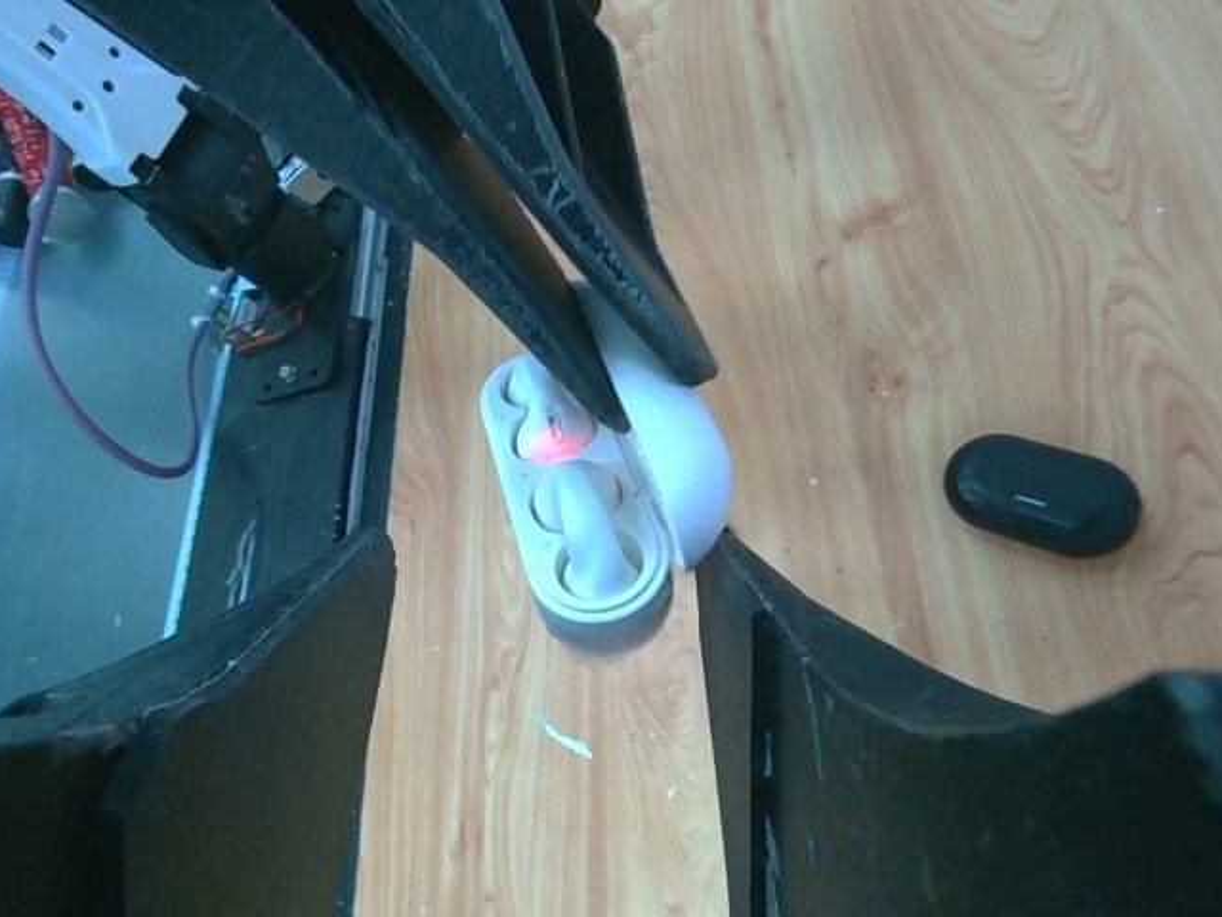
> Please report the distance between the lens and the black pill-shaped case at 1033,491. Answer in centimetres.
30.4 centimetres.
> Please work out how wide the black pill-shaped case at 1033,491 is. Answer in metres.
0.038 metres.
